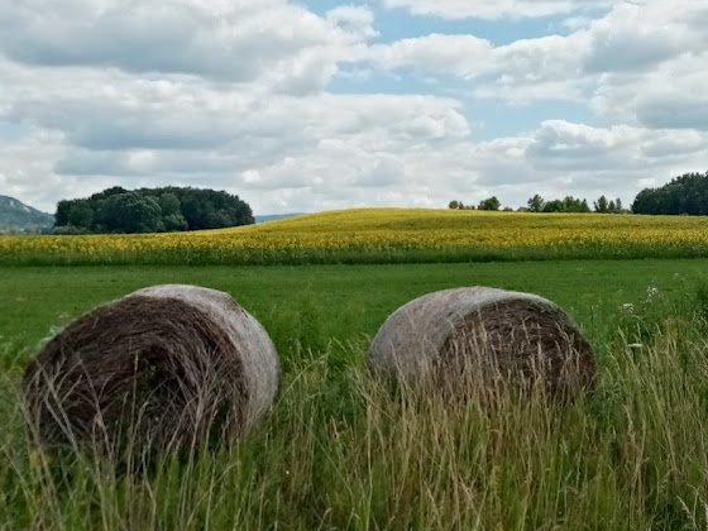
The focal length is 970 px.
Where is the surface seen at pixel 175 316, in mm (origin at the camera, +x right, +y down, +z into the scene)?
(-1258, 360, 6811)

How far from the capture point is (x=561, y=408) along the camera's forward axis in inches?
311

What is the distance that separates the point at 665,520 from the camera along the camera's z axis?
637cm

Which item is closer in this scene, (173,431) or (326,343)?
(173,431)

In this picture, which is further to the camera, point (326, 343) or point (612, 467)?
point (326, 343)

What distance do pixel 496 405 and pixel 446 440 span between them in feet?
4.03

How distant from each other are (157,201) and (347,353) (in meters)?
66.9

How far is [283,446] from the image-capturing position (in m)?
6.84

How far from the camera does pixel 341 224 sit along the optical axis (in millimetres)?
58480

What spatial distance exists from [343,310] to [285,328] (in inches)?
171

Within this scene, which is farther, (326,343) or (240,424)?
(326,343)

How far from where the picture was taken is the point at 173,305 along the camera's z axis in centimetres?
684

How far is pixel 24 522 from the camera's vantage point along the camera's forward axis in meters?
5.44

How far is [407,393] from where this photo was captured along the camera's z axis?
7.28 metres

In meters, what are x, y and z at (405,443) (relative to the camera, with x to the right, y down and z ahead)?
(0.33, 1.13, 6.19)

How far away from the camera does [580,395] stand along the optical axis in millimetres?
8196

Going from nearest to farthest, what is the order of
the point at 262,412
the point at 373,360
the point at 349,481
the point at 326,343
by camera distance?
the point at 349,481, the point at 262,412, the point at 373,360, the point at 326,343

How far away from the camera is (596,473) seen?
6.63 metres

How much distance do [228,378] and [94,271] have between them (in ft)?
78.8

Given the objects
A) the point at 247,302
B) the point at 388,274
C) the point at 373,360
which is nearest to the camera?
the point at 373,360

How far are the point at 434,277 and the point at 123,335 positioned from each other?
1950 cm

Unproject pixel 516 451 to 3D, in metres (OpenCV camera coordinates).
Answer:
(1.09, 1.26, 6.56)

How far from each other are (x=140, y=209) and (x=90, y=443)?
215ft
